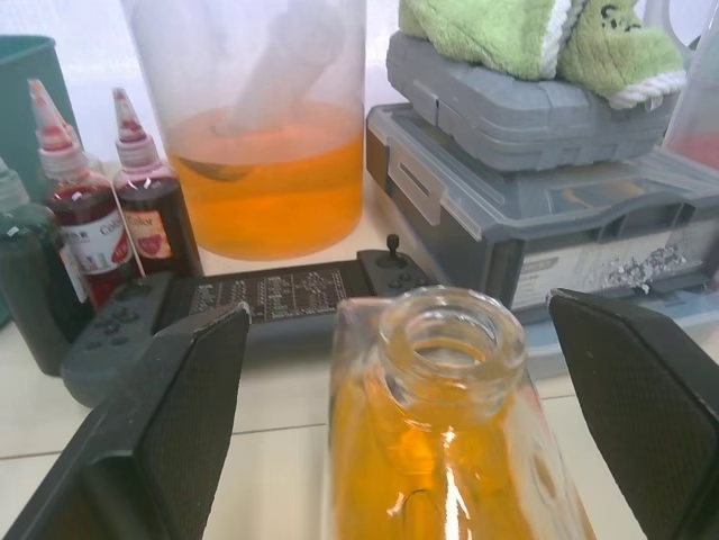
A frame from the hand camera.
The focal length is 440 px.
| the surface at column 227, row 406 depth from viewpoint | 8.1 centimetres |
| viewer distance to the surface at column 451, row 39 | 25.9 centimetres |
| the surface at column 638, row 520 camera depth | 7.0 centimetres |
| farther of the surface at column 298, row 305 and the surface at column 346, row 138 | the surface at column 346, row 138 |
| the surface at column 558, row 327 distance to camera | 9.5 centimetres |
